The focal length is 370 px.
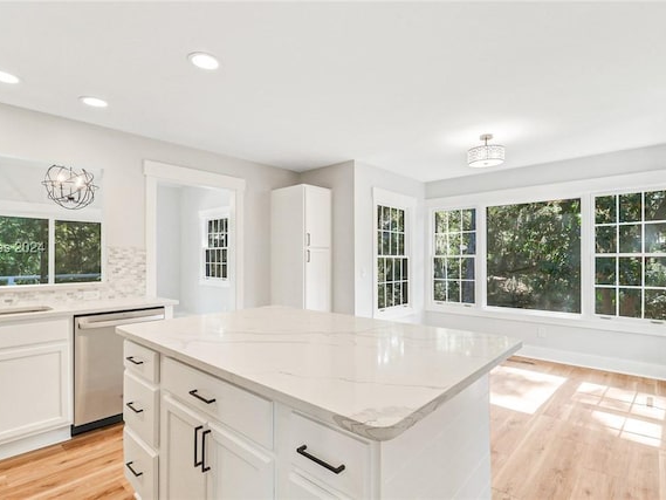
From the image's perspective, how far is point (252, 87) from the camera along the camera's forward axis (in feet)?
8.19

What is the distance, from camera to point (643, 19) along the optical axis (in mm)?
1795

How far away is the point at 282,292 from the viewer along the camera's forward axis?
441 centimetres

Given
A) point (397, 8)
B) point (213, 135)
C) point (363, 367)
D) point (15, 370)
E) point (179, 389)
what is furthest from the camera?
point (213, 135)

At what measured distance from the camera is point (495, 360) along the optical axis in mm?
1284

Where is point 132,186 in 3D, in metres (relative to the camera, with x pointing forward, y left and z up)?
(3.36, 1.85, 0.58)

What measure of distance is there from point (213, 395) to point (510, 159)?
435 centimetres

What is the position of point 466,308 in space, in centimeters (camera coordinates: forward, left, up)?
(528, -192, -84)

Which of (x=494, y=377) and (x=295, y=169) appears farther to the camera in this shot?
(x=295, y=169)

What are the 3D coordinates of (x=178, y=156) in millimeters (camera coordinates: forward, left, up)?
(3716, 1577, 957)

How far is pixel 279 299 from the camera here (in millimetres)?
4450

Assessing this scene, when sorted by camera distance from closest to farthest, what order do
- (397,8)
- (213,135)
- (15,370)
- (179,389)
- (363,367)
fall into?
(363,367)
(179,389)
(397,8)
(15,370)
(213,135)

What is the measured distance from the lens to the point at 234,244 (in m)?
4.21

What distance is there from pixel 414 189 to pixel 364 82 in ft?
10.5

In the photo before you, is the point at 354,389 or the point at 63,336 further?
the point at 63,336

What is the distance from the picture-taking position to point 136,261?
3.34 metres

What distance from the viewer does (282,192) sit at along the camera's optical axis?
4.45 meters

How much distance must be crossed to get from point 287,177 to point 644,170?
13.2 ft

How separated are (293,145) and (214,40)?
6.11 ft

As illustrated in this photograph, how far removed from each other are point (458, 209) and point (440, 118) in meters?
2.56

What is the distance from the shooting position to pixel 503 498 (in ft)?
6.53

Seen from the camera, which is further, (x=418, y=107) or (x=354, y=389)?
(x=418, y=107)

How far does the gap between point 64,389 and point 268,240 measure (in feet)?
8.40
